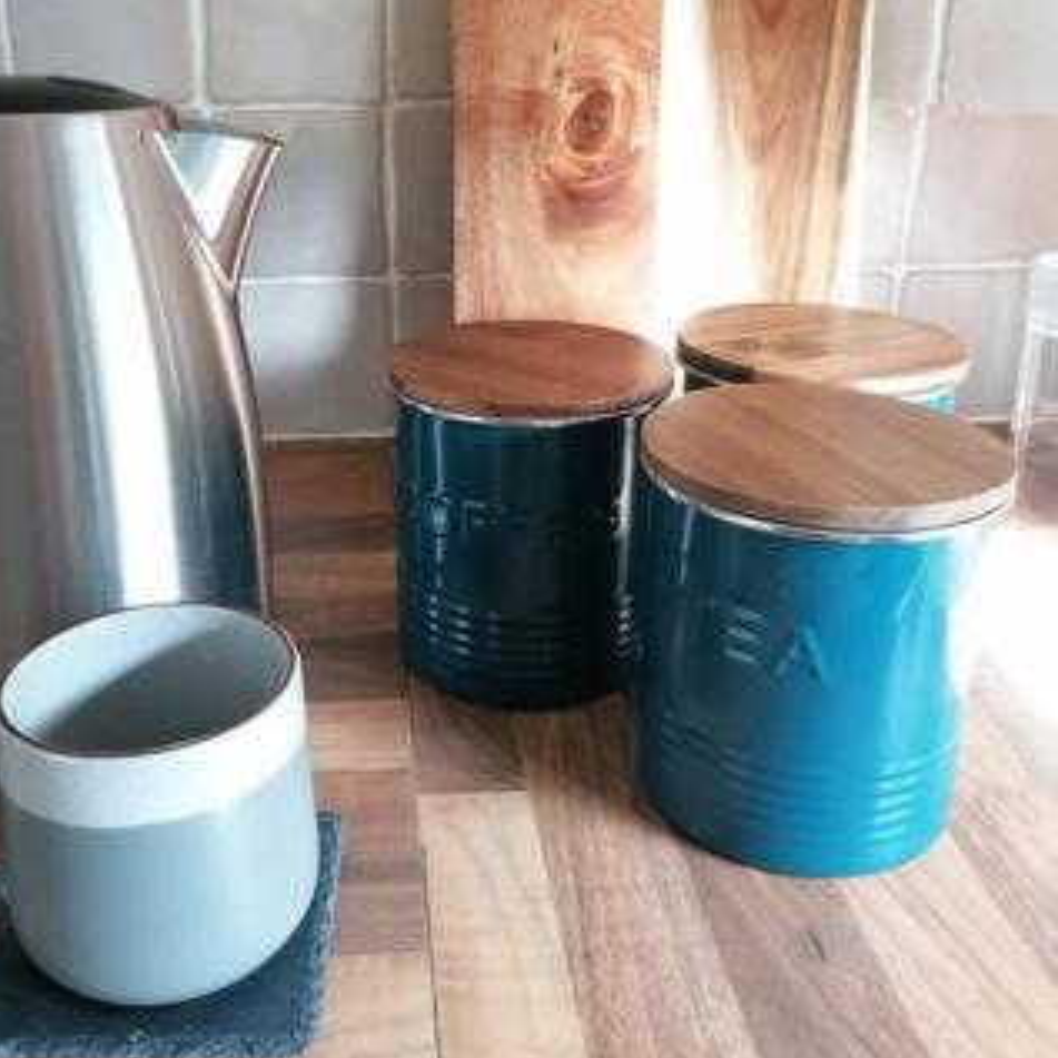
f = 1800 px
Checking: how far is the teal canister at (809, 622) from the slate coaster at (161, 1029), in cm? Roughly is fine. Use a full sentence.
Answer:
The Euclidean distance from the teal canister at (809, 622) to the slate coaster at (161, 1029) measures 24 cm.
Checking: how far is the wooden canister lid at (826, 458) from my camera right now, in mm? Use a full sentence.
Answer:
The estimated depth of the wooden canister lid at (826, 458) from the camera is 597 mm.
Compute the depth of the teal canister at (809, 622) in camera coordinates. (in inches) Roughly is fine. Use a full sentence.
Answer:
The camera is separated from the teal canister at (809, 622) by 23 in.
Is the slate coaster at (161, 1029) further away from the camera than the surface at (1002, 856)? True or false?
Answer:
False
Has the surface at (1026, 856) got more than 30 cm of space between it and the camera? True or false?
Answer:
True
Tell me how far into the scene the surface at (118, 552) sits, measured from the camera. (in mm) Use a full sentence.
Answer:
From the lens, the surface at (118, 552) is about 592 mm away.
